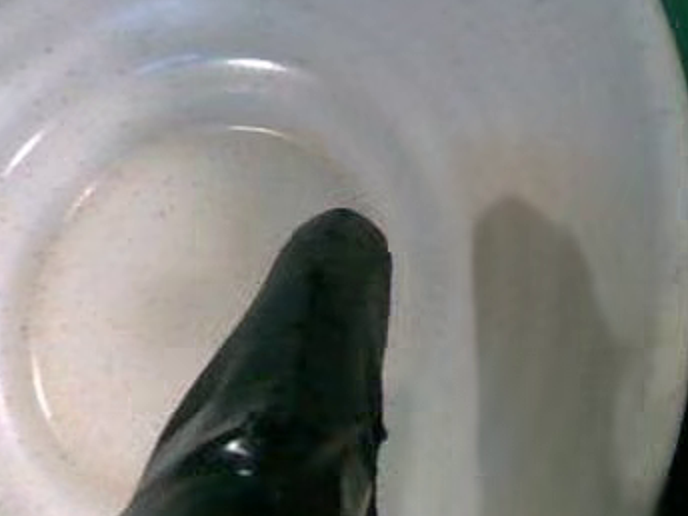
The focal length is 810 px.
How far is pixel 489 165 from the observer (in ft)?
0.37

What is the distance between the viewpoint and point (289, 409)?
0.219 ft

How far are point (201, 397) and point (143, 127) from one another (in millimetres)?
88

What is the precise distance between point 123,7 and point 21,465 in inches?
3.08

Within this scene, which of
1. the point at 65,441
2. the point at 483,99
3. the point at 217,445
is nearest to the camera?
the point at 217,445

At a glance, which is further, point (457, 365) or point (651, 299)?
point (457, 365)

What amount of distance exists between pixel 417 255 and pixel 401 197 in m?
0.01

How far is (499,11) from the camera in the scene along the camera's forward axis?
0.345ft

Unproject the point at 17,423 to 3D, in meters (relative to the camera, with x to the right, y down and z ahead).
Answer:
(-0.053, 0.027, 0.144)

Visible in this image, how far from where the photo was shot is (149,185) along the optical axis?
0.15 metres

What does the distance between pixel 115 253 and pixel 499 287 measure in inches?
2.80

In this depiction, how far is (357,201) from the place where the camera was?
0.14 meters

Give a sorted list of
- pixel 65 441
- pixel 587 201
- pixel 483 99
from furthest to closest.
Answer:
pixel 65 441 → pixel 483 99 → pixel 587 201

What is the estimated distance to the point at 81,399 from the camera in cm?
14.2

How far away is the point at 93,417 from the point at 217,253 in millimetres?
33

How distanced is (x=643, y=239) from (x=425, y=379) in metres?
0.05

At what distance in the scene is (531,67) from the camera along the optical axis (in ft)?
0.33

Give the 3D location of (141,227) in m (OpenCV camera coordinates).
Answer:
(-0.035, -0.006, 0.148)

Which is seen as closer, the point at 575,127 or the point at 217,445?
the point at 217,445

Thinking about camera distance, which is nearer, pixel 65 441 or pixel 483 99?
pixel 483 99

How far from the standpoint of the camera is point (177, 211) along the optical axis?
0.15 metres

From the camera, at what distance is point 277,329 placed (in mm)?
74

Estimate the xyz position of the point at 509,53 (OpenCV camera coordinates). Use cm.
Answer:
(2.2, -2.8, 10.6)
